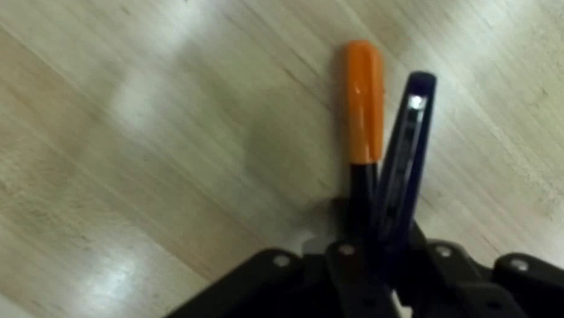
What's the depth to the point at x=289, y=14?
Its depth is about 153 millimetres.

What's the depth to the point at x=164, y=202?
Its depth is about 161 millimetres.

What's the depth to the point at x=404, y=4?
Its depth is about 155 millimetres.

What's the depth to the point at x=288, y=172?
Its depth is about 163 millimetres.

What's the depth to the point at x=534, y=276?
Its depth is about 111 millimetres.

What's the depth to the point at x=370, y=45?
Its depth is about 152 millimetres.

